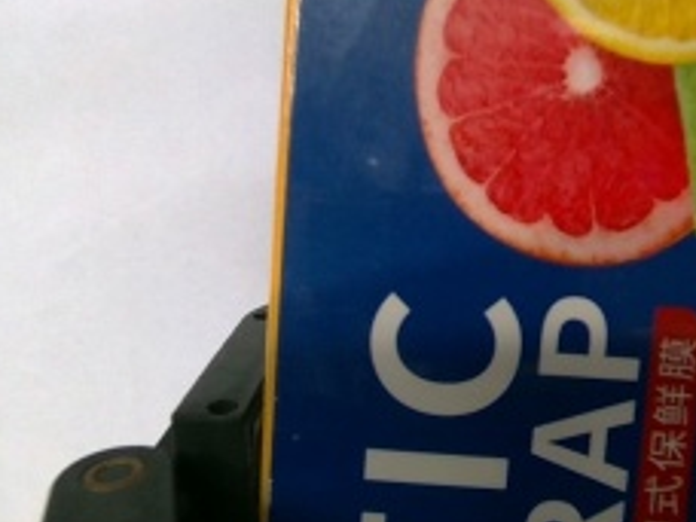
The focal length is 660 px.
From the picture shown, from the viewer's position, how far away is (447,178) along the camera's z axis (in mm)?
55

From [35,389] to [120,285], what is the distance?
0.116 ft

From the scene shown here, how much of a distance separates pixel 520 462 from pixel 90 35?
0.518 feet

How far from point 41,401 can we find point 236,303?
2.28 inches

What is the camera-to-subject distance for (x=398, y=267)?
0.184 feet

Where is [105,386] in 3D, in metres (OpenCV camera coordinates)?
(-0.058, 0.031, 0.168)

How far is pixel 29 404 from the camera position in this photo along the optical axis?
0.572ft

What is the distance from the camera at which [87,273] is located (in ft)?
0.56

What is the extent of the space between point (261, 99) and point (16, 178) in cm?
6.7

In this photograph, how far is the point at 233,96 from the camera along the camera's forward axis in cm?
16.1

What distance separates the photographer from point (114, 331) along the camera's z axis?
6.62 inches

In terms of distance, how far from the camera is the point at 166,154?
6.52 inches

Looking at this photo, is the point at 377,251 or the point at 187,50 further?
the point at 187,50

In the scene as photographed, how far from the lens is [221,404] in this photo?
0.224 feet

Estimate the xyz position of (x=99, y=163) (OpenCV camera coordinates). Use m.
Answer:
(-0.059, -0.023, 0.171)

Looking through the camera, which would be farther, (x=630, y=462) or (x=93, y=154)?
(x=93, y=154)

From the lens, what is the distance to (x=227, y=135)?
0.16 m

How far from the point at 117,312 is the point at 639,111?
14.2 cm

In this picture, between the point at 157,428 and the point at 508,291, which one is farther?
the point at 157,428

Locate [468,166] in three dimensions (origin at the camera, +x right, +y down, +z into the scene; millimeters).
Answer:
(10, -8, 55)

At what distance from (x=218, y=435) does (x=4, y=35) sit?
15.4 cm
